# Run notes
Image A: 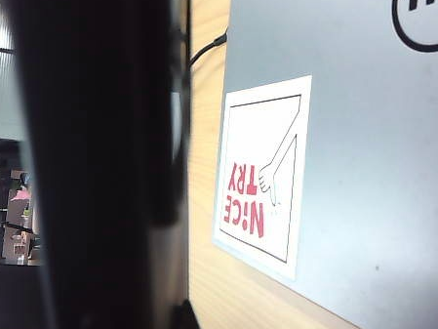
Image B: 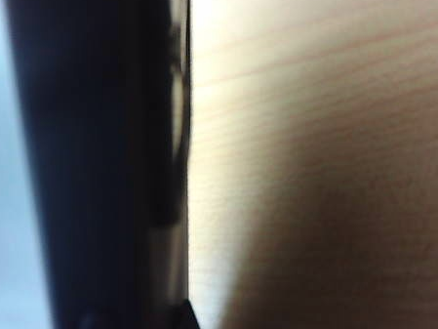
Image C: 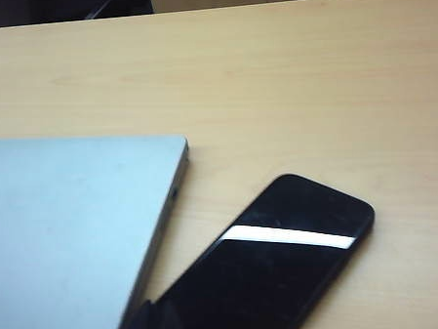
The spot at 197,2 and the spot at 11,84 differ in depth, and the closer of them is the spot at 11,84.
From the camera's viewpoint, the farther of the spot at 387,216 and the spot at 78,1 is the spot at 78,1.
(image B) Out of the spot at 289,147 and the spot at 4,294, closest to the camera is the spot at 289,147.
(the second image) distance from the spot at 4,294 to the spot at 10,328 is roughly 0.018 m
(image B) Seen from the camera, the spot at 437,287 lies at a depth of 0.102 m.
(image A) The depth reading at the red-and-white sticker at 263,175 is 0.228 m.
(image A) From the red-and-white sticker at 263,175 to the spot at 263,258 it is 0.041 m.
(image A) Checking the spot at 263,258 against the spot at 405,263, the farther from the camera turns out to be the spot at 263,258.
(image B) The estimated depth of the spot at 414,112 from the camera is 0.101 m.
